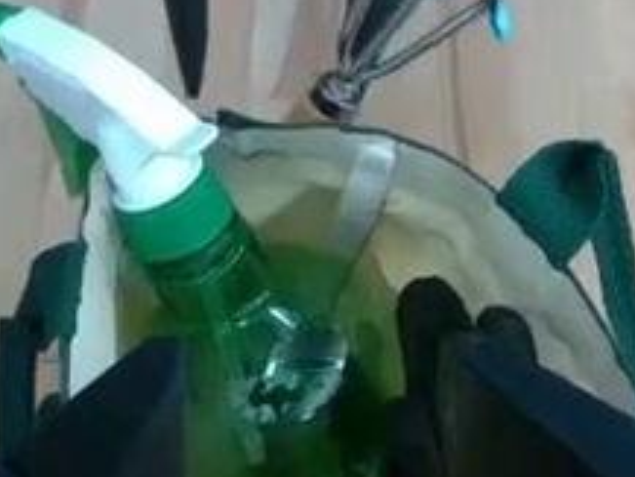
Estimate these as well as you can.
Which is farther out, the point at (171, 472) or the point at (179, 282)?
the point at (179, 282)

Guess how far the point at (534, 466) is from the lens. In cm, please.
8.2 cm

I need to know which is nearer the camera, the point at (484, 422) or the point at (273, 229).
the point at (484, 422)

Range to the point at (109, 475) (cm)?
7.1 cm

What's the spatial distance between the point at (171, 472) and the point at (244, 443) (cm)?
18.6 cm

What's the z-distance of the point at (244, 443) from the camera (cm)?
27.2 cm

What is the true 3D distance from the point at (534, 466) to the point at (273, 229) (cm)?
20.6 cm

